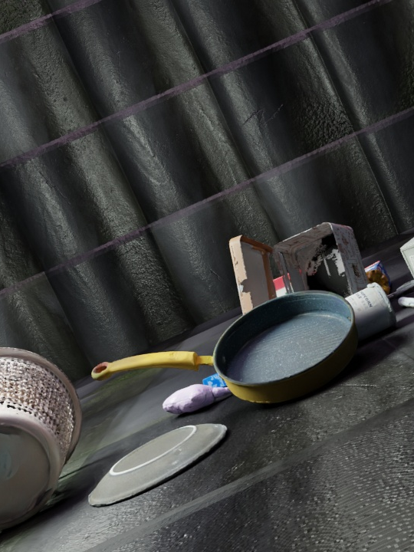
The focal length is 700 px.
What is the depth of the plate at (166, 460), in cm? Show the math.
Edge pixels: (88, 500), (225, 425)
Physical size ≈ 18.7 cm
Size in pixels = √((225 - 88)² + (500 - 425)²) = 156 px
Distance = focal length × physical size / size in pixels = 700 × 18.7 / 156 = 83.9 cm
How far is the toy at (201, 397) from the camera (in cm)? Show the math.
Edge pixels: (164, 410), (226, 387)
Physical size ≈ 10.2 cm
Size in pixels = √((226 - 164)² + (410 - 387)²) = 66 px
Distance = focal length × physical size / size in pixels = 700 × 10.2 / 66 = 108.2 cm
